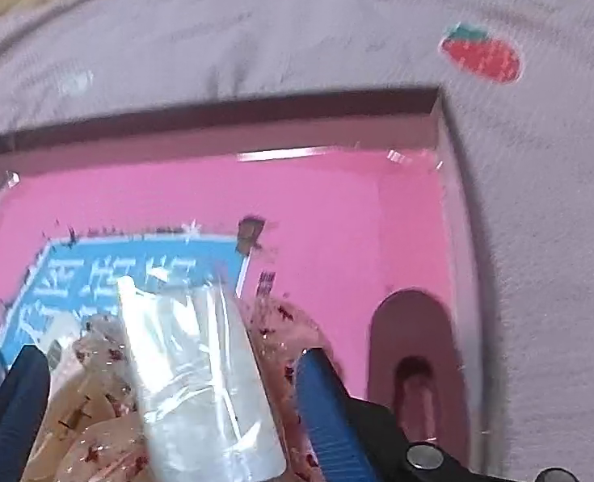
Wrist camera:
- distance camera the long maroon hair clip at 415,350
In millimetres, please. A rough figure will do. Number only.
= 164
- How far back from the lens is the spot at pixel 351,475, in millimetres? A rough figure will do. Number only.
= 84
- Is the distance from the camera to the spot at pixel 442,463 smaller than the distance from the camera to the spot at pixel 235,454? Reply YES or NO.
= YES
